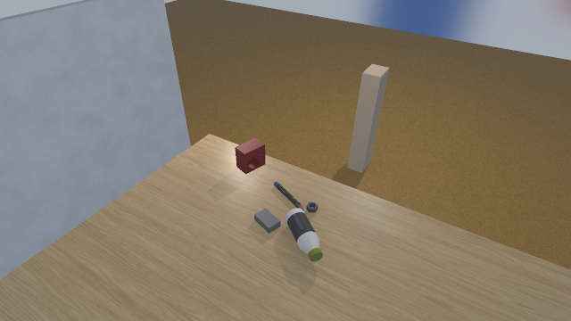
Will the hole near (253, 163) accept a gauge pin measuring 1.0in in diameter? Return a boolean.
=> True
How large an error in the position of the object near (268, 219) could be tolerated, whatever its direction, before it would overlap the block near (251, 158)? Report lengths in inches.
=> Approximately 6.7in
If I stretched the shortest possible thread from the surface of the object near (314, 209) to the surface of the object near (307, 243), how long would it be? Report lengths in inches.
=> Approximately 1.2in
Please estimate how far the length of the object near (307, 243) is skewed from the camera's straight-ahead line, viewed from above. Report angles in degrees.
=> Approximately 21 deg
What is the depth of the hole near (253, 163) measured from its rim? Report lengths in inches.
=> Approximately 0.8in
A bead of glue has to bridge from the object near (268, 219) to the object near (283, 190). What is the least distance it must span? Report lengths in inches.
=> Approximately 2.8in
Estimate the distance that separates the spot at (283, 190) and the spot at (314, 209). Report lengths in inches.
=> Approximately 4.2in
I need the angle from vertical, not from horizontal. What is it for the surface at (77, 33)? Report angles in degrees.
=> Approximately 0 deg
